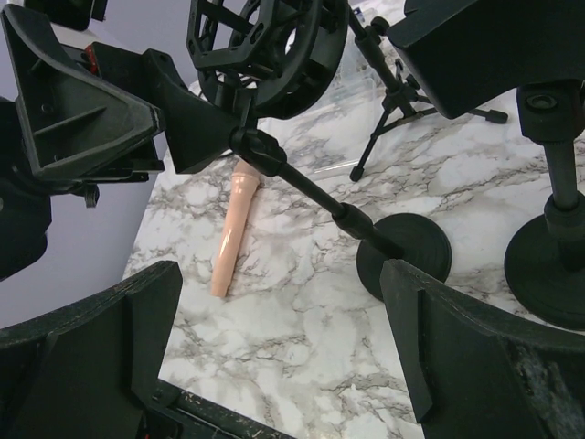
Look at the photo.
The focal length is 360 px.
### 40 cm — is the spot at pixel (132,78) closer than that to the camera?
Yes.

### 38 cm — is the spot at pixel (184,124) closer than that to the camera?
Yes.

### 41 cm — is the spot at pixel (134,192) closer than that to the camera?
No.

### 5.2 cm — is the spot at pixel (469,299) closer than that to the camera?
No.

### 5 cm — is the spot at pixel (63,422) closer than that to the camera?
No.

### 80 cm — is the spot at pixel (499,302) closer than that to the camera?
Yes.

